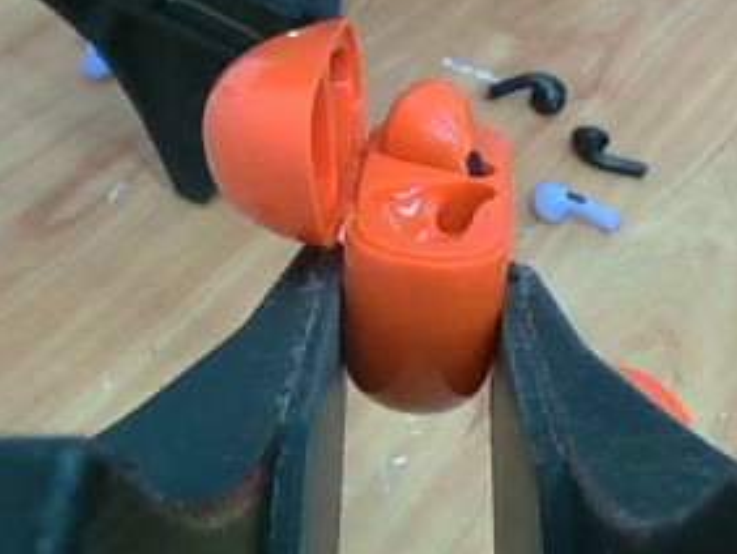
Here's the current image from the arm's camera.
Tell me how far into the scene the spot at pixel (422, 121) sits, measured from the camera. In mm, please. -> 137 millimetres
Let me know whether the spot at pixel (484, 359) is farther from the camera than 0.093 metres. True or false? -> true
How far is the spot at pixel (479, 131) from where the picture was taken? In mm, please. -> 143 millimetres
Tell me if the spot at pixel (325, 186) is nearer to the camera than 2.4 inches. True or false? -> false
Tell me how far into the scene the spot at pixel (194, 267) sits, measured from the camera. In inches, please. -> 13.8 inches
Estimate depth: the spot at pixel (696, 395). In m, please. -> 0.336 metres
